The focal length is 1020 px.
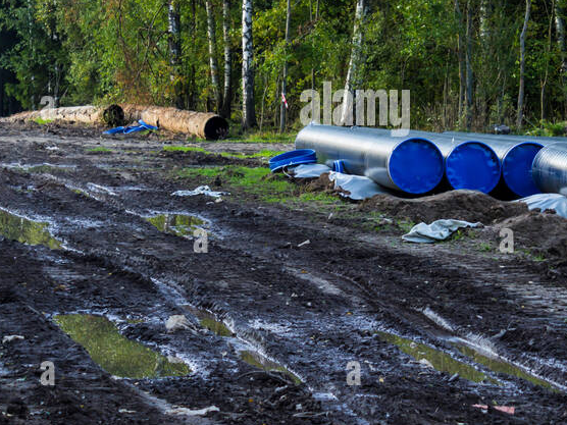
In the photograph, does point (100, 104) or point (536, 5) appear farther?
point (100, 104)

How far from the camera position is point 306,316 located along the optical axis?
9.17m

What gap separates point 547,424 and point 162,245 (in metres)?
7.34

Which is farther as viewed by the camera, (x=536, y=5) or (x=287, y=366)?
(x=536, y=5)

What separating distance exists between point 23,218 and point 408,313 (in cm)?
763

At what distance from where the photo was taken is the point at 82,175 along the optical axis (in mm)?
20396

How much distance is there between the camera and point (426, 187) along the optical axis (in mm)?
16286

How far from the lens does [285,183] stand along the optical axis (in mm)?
18934

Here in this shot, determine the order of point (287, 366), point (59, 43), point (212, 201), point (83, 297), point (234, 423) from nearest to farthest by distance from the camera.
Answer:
point (234, 423) < point (287, 366) < point (83, 297) < point (212, 201) < point (59, 43)

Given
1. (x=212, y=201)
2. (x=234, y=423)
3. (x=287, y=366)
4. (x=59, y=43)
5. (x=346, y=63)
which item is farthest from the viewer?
(x=59, y=43)

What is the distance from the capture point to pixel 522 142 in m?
16.3

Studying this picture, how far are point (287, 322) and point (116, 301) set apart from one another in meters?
1.82

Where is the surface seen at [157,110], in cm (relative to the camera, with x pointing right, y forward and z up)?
(-414, 3393, 338)

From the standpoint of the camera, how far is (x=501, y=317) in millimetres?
9075

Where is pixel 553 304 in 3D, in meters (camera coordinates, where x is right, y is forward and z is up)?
(2.57, 9.62, -0.88)

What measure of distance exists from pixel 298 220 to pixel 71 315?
5.97 meters

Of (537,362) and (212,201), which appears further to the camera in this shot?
(212,201)

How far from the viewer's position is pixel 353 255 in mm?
12079

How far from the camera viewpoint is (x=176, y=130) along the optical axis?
32.0 metres

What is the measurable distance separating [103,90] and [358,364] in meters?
35.5

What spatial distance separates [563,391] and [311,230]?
7.17 metres

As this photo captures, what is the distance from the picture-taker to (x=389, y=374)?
24.0ft

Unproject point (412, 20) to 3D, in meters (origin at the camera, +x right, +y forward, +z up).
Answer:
(3.41, 26.59, 5.07)
